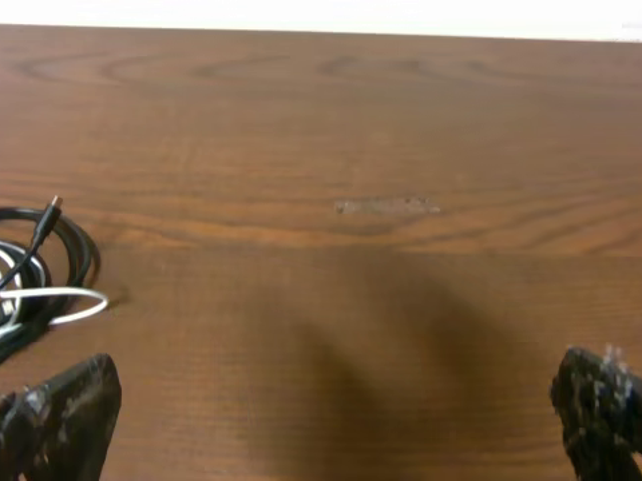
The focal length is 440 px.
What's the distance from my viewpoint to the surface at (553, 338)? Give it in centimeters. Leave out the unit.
26.9
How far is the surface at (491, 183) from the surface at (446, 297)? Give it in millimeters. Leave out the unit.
128
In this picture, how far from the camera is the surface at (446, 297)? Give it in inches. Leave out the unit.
11.3
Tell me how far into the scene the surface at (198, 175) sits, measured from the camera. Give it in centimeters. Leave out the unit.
36.3
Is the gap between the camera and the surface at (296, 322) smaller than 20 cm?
no
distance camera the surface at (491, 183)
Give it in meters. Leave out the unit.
0.361
